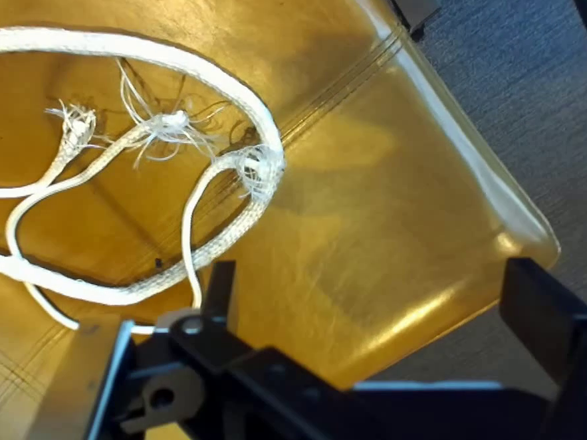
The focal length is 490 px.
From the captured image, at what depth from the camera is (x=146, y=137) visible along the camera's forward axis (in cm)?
33.8

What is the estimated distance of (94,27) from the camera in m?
0.31

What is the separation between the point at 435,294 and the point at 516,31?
91.7cm

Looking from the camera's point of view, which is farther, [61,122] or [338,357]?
[338,357]

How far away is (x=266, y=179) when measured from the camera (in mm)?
358

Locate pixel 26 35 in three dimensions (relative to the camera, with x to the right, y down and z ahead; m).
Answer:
(-0.166, -0.114, 0.301)

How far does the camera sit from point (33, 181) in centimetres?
34.0

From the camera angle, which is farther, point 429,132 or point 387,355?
point 387,355

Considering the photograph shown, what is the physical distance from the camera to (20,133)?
0.33 m

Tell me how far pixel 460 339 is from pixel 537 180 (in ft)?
1.70

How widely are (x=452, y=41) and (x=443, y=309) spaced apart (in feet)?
2.80

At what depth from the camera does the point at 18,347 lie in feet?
1.25

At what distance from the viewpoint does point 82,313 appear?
1.269 feet

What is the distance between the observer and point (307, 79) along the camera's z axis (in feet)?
1.10

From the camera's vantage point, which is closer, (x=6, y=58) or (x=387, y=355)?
(x=6, y=58)

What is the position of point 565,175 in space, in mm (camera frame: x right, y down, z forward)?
(692, -114, 1258)

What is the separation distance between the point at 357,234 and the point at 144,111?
0.18 metres

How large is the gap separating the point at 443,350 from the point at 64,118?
1374mm

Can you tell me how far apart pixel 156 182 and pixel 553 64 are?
1.10 m

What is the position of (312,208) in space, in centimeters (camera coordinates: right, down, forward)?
(1.5, -0.9, 37.3)

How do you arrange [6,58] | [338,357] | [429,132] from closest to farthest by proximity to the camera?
1. [6,58]
2. [429,132]
3. [338,357]

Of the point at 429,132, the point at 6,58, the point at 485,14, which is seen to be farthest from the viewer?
the point at 485,14

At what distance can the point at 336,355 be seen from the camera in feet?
1.40
